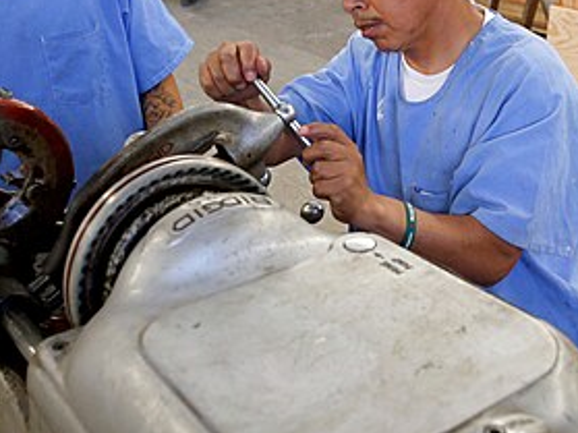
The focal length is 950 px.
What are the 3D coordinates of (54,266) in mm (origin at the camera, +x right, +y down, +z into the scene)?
(-266, 56, 1110)

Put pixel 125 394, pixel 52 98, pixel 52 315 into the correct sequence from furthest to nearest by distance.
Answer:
pixel 52 98 > pixel 52 315 > pixel 125 394

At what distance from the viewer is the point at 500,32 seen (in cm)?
144

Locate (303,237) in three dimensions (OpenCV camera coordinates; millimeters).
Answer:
(15, 21, 975)

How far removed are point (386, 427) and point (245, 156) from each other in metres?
0.53

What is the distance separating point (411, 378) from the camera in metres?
0.77

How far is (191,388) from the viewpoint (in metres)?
0.79

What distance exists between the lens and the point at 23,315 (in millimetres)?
1104

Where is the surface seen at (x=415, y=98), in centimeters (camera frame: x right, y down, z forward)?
(20, -19, 151)

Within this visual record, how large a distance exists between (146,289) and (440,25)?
729 mm

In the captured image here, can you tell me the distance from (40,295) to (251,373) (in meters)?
0.44

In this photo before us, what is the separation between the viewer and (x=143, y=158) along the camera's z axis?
3.63 ft

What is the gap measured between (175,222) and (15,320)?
9.5 inches

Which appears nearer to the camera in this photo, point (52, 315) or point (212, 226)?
point (212, 226)

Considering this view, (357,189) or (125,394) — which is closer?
(125,394)

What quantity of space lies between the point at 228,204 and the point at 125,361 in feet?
0.78

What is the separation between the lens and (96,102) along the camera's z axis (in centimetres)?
174

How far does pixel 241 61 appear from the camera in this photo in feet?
4.82

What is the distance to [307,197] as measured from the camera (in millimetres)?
3740

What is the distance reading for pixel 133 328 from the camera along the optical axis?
0.88 meters

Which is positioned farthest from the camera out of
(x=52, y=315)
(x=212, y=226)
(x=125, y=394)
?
(x=52, y=315)

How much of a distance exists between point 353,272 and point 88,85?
96 centimetres

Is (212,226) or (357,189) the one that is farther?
(357,189)
